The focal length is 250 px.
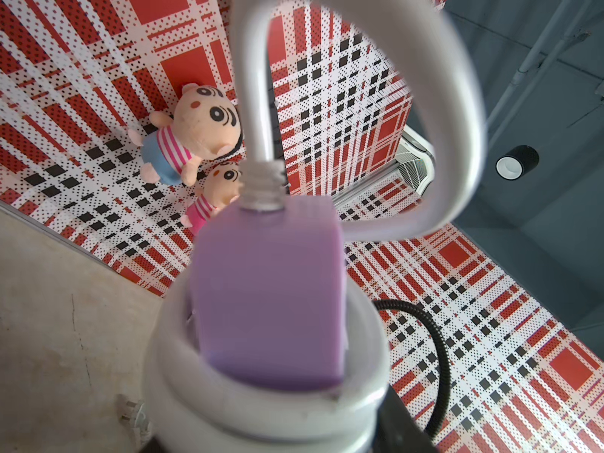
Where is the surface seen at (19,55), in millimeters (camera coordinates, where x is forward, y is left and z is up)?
(298, 357, 202)

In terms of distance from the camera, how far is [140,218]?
1.875 feet

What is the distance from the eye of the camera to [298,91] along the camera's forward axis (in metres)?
0.55

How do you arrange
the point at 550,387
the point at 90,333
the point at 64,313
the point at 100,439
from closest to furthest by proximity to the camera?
the point at 100,439 → the point at 64,313 → the point at 90,333 → the point at 550,387

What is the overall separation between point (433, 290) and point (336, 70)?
2.141ft

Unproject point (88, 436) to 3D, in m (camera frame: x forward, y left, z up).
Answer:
(0.309, 0.273, -0.251)

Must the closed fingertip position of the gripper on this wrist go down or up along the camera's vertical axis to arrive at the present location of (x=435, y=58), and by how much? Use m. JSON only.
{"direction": "up", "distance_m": 0.078}

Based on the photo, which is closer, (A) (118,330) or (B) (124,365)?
(B) (124,365)

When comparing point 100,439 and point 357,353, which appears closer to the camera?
point 357,353

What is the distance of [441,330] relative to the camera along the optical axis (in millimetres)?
760

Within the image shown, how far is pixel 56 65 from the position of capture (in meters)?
0.32

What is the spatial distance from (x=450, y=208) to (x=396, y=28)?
0.140 feet

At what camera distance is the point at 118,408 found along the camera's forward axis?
379mm

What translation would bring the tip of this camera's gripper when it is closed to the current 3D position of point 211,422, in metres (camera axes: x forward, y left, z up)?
(-0.036, 0.016, 0.006)

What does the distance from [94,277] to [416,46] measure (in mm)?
621

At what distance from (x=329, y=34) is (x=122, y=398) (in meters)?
0.71

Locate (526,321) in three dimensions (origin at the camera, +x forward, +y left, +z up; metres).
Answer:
(0.760, -0.632, -0.251)

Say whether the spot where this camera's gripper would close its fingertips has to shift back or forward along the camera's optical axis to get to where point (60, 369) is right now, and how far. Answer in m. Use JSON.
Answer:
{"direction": "forward", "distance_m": 0.222}

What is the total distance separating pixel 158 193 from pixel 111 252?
0.19 metres

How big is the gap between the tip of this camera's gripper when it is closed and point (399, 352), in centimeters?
75.3

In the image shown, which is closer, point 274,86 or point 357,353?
point 357,353

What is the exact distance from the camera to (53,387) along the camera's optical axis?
298 millimetres

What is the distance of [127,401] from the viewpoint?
1.323 ft

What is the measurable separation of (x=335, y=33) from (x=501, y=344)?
0.85 meters

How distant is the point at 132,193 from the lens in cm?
51.6

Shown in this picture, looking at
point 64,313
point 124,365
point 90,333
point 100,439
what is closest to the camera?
point 100,439

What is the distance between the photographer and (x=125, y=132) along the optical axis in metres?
0.42
